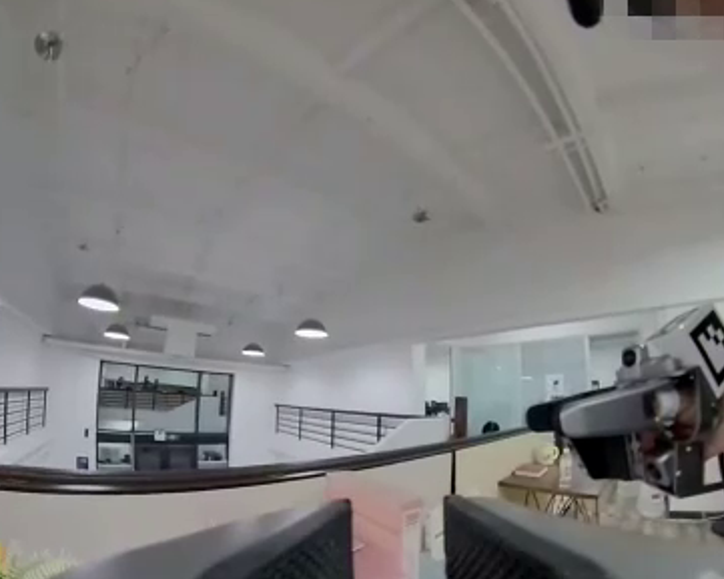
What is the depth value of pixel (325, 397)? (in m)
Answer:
5.69
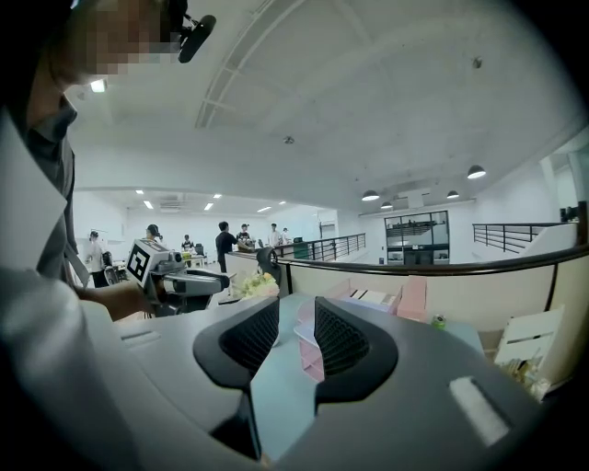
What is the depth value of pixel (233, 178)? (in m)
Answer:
2.51
